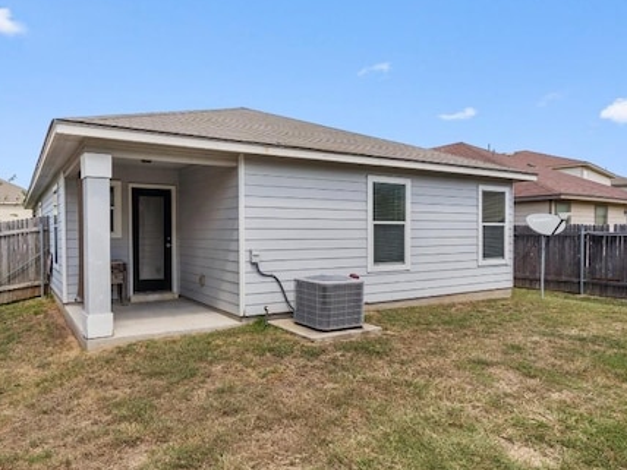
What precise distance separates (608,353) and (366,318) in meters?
3.02

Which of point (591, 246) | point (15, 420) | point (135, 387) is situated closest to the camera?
point (15, 420)

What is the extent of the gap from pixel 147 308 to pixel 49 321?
5.05 feet

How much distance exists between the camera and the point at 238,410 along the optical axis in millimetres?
3571

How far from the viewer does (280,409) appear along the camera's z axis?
143 inches

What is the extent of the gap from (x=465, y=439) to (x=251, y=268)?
3.75 meters

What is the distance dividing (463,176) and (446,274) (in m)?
1.94

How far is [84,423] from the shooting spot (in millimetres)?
3275

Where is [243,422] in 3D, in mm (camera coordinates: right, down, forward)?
(-544, 1436, 3362)

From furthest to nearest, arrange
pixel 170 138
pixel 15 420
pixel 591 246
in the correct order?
pixel 591 246, pixel 170 138, pixel 15 420

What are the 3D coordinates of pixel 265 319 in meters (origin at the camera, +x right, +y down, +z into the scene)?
(-0.72, 1.25, 6.48)

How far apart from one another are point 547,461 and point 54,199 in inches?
347

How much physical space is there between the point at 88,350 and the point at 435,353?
4.11 metres

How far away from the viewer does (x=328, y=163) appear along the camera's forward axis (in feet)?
23.2

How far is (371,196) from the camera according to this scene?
766cm

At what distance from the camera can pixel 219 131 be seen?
6.32 metres

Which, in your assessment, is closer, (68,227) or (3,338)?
(3,338)

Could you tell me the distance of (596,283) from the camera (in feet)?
36.7

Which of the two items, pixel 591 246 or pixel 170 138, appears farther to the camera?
pixel 591 246

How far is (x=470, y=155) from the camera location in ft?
62.6

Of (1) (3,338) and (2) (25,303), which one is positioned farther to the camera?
(2) (25,303)

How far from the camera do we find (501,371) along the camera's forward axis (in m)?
4.85

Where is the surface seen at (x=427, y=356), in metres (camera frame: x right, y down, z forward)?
(1.27, 1.39, 5.26)
